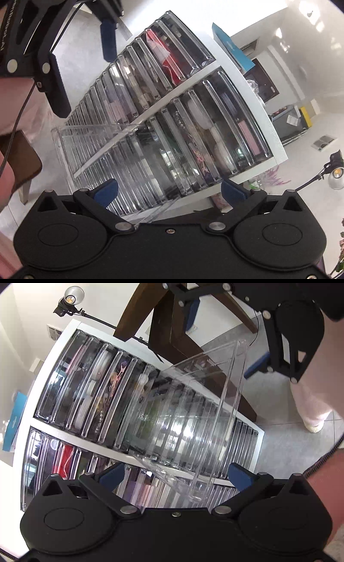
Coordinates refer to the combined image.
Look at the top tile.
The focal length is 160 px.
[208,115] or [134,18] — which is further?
[134,18]

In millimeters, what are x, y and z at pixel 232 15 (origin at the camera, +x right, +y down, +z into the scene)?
(981, -1976, 1784)

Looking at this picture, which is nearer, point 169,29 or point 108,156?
point 169,29

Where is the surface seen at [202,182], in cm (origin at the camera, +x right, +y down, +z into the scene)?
(8.0, 10.2, 38.4)

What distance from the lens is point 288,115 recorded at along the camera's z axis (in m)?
2.161

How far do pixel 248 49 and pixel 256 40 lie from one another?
41.0 centimetres

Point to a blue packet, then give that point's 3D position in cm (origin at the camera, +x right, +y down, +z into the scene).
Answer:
[232,47], at (15.2, -22.7, 31.7)

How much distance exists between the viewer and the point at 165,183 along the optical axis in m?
0.443

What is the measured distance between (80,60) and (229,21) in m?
2.176

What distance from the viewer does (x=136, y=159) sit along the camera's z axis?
0.480m

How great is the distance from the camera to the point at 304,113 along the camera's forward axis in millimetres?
2100

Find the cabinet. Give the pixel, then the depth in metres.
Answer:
(243, 86), 0.314 metres

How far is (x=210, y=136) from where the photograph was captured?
1.224ft

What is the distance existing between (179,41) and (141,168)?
0.387m

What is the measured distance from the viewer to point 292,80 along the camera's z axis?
2.933 m

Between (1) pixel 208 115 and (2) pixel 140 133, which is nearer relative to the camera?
(1) pixel 208 115

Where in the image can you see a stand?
[335, 172]

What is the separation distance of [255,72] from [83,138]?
441.7 centimetres

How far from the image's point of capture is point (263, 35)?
222.4 cm

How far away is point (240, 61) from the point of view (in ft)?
1.079

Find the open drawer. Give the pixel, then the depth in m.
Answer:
(92, 131), 0.572 m
